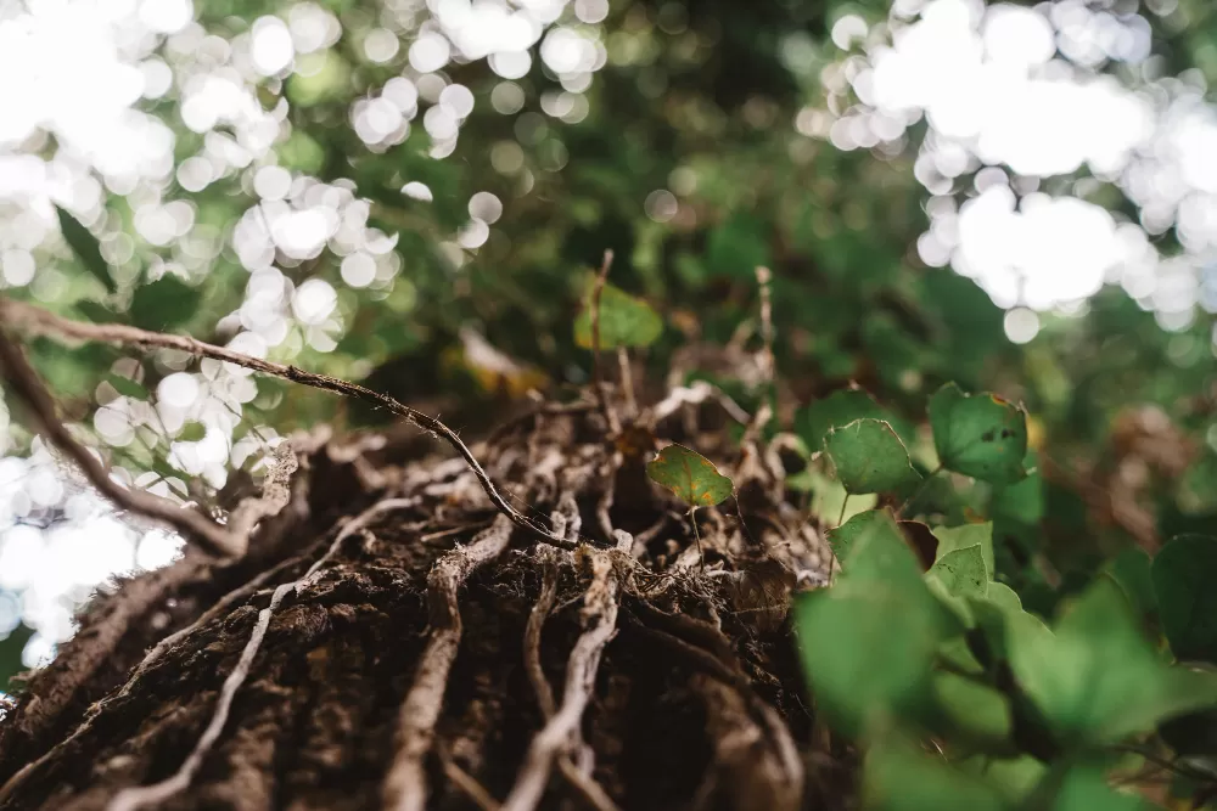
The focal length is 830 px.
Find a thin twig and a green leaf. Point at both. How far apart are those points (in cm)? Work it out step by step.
Thin twig: at (596, 343), depth: about 38.3 cm
Green leaf: at (873, 634), depth: about 18.8 cm
Difference across the image: about 10.4 cm
Depth difference = 38.3 - 18.8 = 19.5 cm
Distance = sqrt(difference across the image^2 + depth difference^2) = sqrt(10.4^2 + 19.5^2) = 22.1 cm
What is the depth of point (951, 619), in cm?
22.3
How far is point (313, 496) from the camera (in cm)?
35.9
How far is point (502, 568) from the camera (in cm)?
29.3
